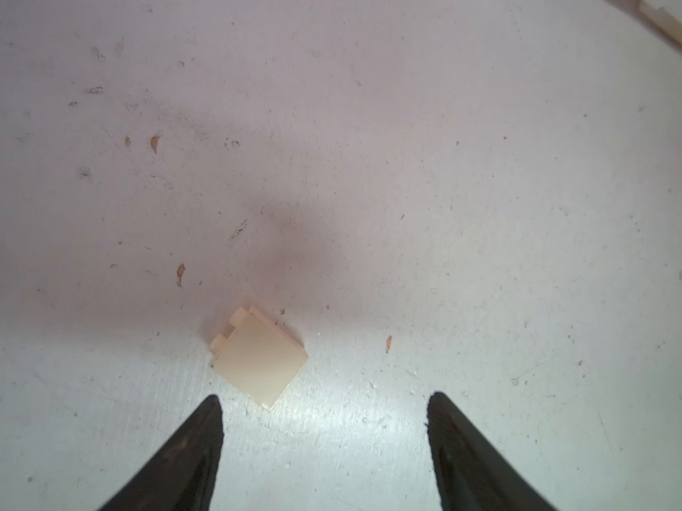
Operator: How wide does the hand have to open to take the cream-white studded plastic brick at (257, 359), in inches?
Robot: approx. 1.6 inches
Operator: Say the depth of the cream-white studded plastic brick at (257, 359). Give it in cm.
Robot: approx. 14.5 centimeters
